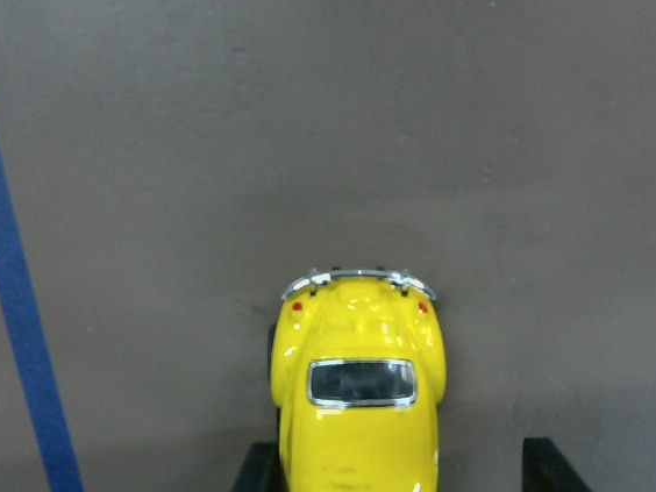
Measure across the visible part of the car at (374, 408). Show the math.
Actual span ≈ 4.0 cm
Opposite edges: (277, 408), (436, 408)
Span in the image = 436 - 277 = 159 px
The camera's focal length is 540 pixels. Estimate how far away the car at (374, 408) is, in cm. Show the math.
Distance from the camera = focal length * actual span / span in the image = 540 * 4.0 / 159 = 13.6 cm
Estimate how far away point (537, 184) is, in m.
0.152
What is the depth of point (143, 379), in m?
0.158
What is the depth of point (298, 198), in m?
0.150
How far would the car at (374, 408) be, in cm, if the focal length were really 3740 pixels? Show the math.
Distance from the camera = focal length * actual span / span in the image = 3740 * 4.0 / 159 = 94.1 cm
